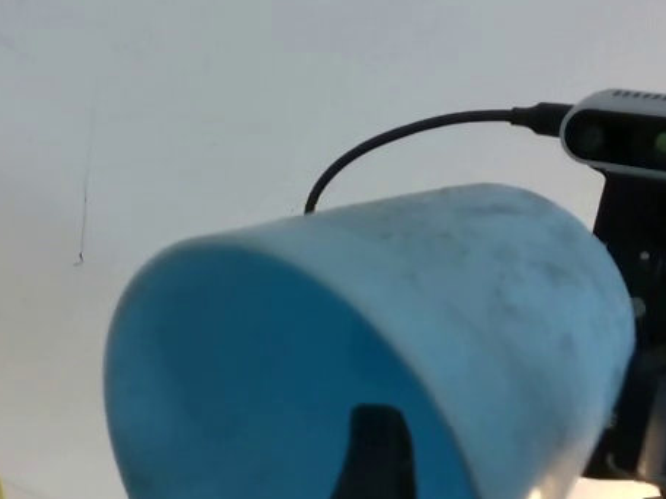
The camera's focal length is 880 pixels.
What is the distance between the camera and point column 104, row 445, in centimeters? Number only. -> 73.9
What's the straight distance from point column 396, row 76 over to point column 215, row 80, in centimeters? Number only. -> 13.2
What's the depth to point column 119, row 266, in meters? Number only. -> 0.668
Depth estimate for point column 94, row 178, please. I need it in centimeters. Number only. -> 63.5
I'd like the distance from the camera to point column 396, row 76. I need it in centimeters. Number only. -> 64.8
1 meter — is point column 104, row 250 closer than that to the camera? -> Yes.
